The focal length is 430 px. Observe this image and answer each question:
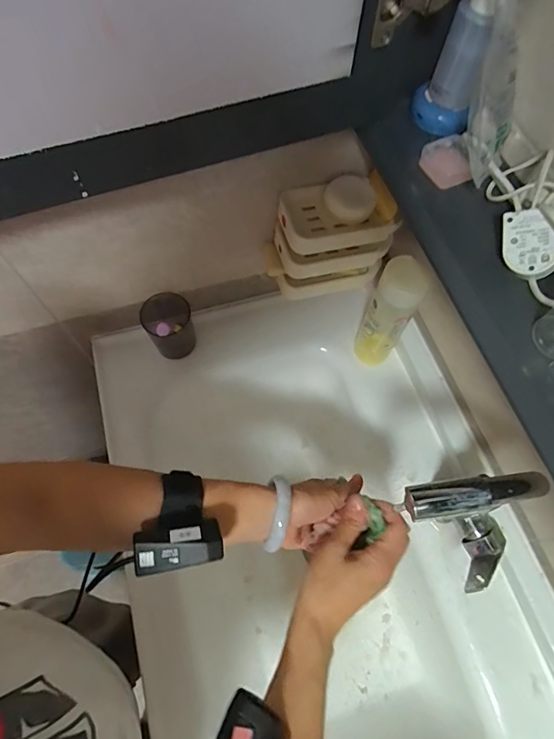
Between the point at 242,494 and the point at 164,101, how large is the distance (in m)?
0.34

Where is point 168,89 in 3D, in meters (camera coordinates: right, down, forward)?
(-0.078, -0.203, 0.302)

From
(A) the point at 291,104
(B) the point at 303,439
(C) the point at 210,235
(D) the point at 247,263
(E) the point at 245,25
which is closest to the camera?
(E) the point at 245,25

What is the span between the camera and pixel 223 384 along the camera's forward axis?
0.72 meters

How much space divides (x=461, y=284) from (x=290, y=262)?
0.22m

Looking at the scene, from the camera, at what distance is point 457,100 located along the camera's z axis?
41.0 cm

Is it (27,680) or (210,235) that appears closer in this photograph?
(27,680)

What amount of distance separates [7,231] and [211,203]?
223 millimetres

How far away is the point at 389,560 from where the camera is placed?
40.5 cm

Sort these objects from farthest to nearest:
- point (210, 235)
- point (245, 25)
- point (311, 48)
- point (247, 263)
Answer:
1. point (247, 263)
2. point (210, 235)
3. point (311, 48)
4. point (245, 25)

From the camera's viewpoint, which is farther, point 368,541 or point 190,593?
point 190,593

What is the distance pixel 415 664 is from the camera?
25.74 inches

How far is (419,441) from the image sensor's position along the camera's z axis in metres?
0.64

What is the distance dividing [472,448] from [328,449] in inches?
9.52

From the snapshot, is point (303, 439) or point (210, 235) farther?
point (303, 439)

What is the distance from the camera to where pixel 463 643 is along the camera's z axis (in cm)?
55.8

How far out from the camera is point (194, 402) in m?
0.73

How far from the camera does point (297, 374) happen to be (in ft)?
2.36

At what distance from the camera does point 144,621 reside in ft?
2.22

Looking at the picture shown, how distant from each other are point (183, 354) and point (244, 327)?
4.55 inches

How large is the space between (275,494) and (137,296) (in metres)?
0.36

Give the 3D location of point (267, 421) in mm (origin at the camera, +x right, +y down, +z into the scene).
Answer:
(-17, 90, 752)

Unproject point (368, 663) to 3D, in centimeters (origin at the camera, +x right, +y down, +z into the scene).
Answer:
(13.5, 43.2, 64.9)
